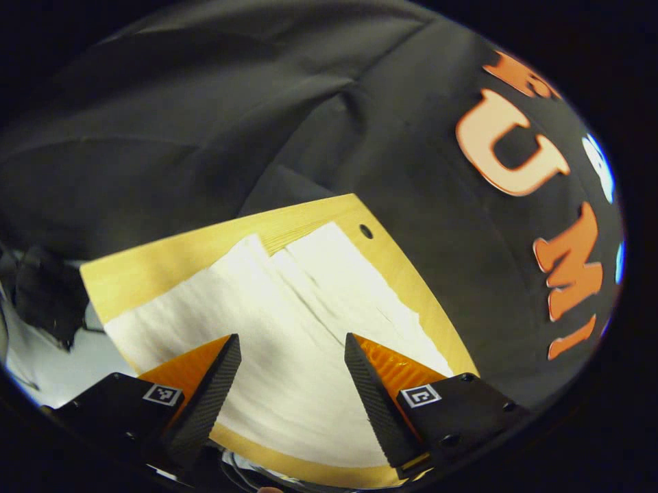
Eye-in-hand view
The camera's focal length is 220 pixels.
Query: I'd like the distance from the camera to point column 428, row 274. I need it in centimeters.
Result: Its depth is about 64 cm.
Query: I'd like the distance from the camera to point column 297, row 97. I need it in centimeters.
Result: Its depth is about 45 cm.
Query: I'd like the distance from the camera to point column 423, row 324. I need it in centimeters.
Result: Its depth is about 44 cm.
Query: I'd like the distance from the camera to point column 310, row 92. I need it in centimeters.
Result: Its depth is about 45 cm.
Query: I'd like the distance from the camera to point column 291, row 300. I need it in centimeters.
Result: Its depth is about 27 cm.
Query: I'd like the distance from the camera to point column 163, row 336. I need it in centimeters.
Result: Its depth is about 14 cm.
